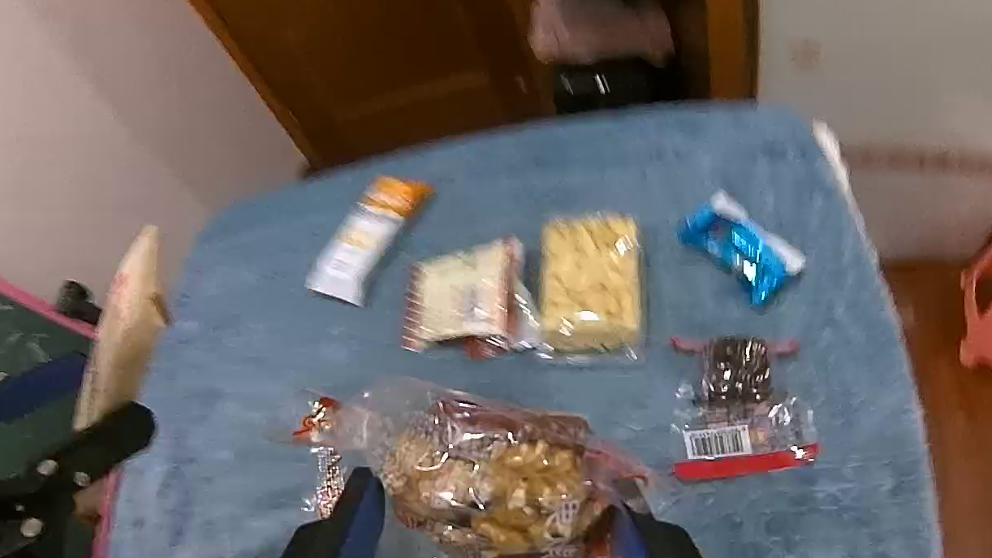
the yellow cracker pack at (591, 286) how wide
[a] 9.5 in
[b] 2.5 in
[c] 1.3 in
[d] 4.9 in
[b] 2.5 in
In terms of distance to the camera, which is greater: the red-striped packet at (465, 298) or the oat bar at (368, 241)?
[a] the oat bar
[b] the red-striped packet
[a] the oat bar
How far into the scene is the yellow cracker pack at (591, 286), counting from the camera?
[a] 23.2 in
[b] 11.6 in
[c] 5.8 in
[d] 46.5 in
[b] 11.6 in
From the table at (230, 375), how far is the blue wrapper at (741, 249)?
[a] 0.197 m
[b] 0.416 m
[b] 0.416 m
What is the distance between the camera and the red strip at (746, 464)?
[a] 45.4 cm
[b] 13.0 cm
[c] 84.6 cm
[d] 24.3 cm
[d] 24.3 cm
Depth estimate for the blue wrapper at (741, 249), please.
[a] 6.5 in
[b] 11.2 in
[b] 11.2 in
